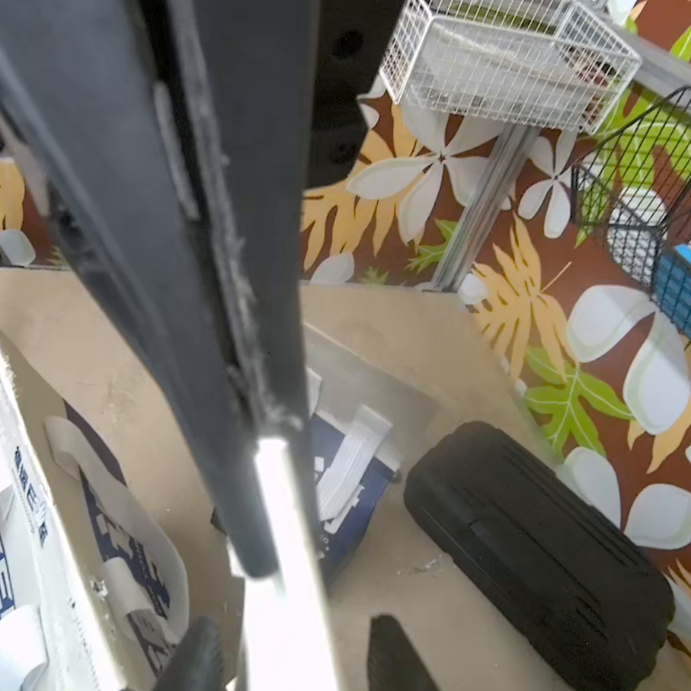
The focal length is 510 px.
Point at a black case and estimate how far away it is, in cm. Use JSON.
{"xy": [557, 567], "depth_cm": 47.4}
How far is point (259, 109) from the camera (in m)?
0.063
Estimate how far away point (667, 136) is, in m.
0.558
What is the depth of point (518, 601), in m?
0.472
